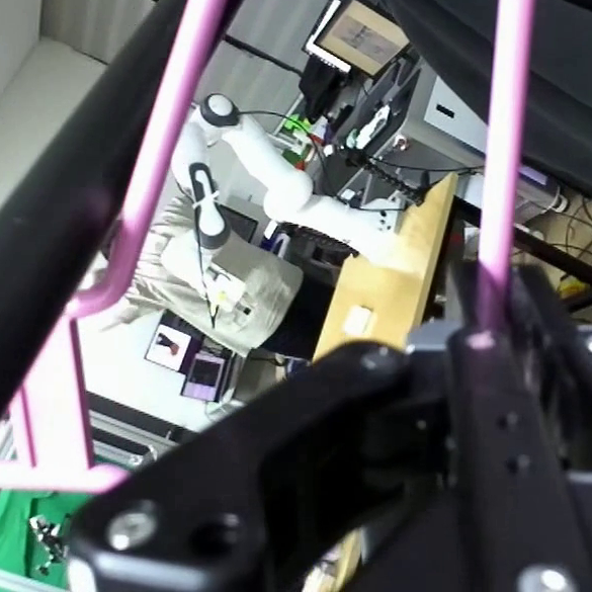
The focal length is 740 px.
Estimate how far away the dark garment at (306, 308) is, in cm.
280.0
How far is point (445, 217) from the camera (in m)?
2.11
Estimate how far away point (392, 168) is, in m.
2.63
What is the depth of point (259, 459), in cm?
9.6
